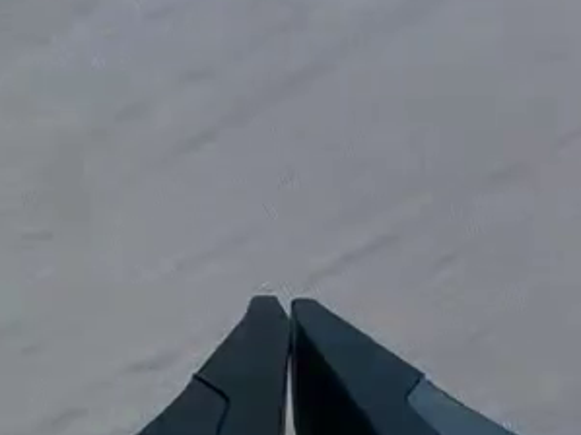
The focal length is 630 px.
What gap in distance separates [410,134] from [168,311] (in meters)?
0.083

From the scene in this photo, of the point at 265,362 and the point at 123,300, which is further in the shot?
the point at 123,300

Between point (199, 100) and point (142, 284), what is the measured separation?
0.055 m

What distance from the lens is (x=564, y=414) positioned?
16.5 cm

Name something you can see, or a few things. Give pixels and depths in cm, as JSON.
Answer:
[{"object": "placemat", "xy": [461, 111], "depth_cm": 17.1}]

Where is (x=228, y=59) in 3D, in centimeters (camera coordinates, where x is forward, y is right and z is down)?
(17.8, -1.8, -4.5)

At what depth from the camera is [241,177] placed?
0.579 ft

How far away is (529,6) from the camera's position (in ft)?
0.557

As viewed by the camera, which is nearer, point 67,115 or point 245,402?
point 245,402

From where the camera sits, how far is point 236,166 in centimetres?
17.7

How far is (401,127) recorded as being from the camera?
17.2 centimetres

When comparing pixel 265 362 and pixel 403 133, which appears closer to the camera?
pixel 265 362

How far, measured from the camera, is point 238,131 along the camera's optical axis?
177 mm

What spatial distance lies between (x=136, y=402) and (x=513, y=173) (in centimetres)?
12.0

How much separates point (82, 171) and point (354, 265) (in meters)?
0.083

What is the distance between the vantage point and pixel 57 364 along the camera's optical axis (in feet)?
0.590

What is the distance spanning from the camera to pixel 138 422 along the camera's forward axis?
0.177 metres

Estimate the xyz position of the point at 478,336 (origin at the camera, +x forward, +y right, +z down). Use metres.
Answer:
(0.168, 0.049, 0.031)
